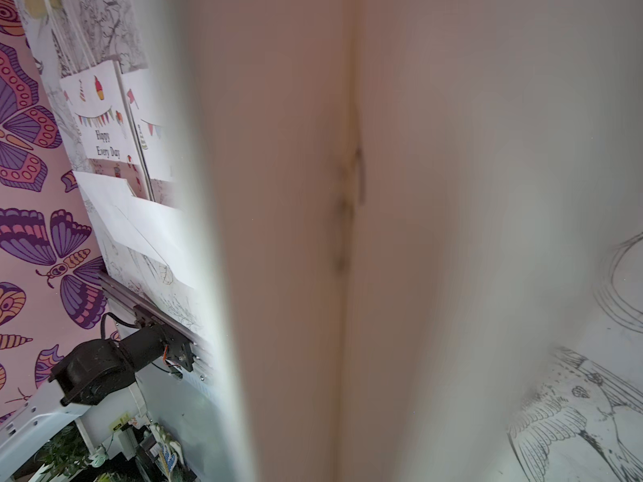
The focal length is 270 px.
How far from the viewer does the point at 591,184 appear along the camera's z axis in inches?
5.16

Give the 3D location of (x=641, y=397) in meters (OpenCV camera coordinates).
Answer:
(0.172, 0.078, 0.146)

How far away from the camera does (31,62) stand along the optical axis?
0.55m

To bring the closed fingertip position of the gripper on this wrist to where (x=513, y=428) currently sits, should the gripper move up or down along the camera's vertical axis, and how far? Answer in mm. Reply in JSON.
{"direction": "down", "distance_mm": 74}

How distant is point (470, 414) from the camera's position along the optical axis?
8.0cm

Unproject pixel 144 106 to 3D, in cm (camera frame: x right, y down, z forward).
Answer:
(-20.9, -14.9, 31.8)

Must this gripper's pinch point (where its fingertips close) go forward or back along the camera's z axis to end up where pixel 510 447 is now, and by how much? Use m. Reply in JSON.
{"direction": "back", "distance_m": 0.032}

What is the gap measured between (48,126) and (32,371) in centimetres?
52.2

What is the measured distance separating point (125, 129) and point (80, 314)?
56.6 centimetres

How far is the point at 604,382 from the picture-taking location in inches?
6.02

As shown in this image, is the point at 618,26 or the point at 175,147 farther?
the point at 175,147

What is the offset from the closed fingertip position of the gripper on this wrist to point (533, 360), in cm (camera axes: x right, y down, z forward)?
(13.3, 2.1, 7.5)

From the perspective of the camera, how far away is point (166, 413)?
0.08 meters

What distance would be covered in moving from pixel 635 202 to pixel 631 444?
0.432 ft

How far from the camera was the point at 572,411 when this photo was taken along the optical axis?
16.7cm

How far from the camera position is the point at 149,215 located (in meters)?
0.37

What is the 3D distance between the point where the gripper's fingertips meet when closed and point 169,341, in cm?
53.1

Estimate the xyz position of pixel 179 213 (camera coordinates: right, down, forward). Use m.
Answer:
(-0.186, -0.034, 0.356)

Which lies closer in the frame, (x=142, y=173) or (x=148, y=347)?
(x=142, y=173)

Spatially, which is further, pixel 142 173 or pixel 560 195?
pixel 142 173

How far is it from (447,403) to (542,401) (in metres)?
0.06

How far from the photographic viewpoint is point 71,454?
0.70 m

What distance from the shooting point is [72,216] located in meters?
0.64

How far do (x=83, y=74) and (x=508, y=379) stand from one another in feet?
1.96

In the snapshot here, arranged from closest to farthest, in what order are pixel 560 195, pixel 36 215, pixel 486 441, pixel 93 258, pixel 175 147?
pixel 486 441 → pixel 560 195 → pixel 175 147 → pixel 36 215 → pixel 93 258

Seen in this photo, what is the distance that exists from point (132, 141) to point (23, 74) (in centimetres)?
42.0

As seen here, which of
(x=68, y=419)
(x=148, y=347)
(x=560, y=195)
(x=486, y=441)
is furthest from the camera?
(x=148, y=347)
